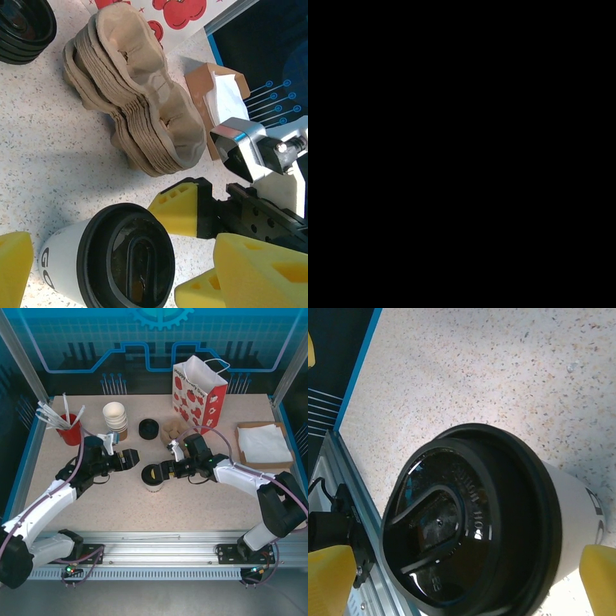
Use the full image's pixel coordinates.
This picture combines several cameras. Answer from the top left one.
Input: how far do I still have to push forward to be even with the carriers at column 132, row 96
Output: The carriers at column 132, row 96: 8.6 inches.
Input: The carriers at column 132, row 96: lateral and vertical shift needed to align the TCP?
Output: Approximately 0.4 inches to the right and 0.0 inches up.
